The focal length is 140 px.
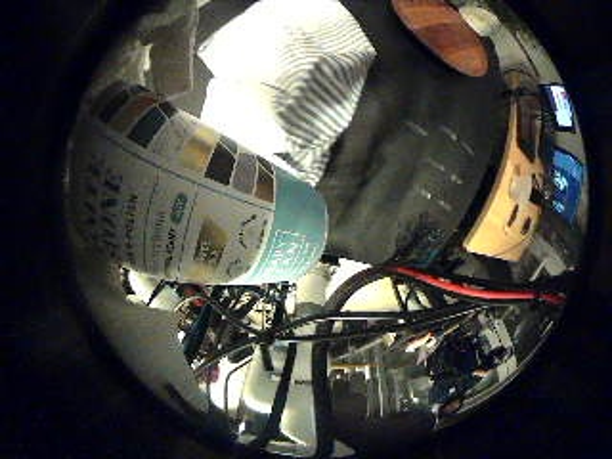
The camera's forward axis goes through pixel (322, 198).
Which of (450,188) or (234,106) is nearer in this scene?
(234,106)

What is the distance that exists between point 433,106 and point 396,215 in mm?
238

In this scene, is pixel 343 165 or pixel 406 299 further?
pixel 406 299

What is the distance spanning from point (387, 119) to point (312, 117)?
0.143 metres

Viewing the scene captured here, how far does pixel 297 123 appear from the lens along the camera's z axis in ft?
0.519

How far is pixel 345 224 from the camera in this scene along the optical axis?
0.976ft

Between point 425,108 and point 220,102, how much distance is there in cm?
39.2

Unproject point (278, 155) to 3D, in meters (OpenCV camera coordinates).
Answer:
(-0.074, -0.057, 0.214)

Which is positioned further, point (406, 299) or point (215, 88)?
point (406, 299)

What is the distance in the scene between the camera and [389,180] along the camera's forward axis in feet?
0.868

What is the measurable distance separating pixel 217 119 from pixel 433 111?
1.395 ft

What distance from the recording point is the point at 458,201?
0.274 metres

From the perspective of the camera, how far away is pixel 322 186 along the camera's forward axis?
272 mm

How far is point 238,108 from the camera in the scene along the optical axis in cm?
20.9

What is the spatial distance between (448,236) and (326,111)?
1.388ft

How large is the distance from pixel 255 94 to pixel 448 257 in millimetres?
1694

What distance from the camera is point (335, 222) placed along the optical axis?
0.297 m

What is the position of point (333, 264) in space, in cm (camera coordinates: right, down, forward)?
(2.5, 23.2, 43.4)

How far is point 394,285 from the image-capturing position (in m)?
1.063

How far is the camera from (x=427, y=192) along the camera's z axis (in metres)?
0.269

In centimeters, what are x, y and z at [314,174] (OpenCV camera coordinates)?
(-1.8, -2.9, 22.9)

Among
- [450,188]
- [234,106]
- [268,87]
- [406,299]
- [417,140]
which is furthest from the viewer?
[406,299]

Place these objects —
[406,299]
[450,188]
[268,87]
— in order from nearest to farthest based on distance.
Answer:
[268,87]
[450,188]
[406,299]
